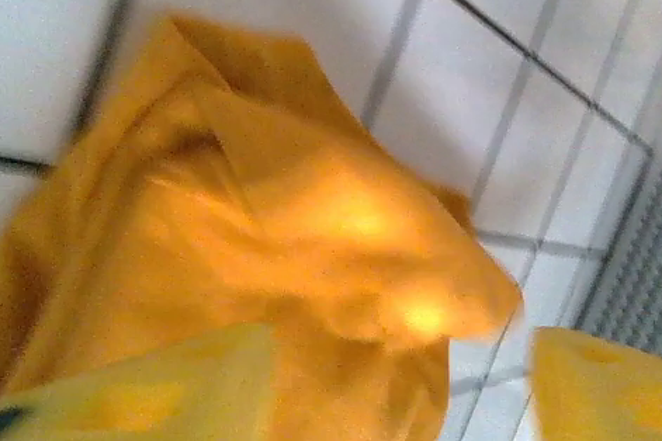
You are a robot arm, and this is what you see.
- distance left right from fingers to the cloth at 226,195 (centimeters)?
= left: 4.9
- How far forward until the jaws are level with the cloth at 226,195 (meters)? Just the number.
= 0.068
